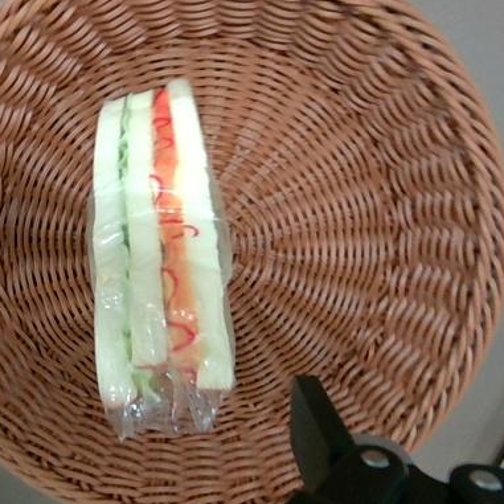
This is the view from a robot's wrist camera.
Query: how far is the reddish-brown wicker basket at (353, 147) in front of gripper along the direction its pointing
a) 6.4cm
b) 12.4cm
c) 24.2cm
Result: b)
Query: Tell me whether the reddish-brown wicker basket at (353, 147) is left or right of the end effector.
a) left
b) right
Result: b)
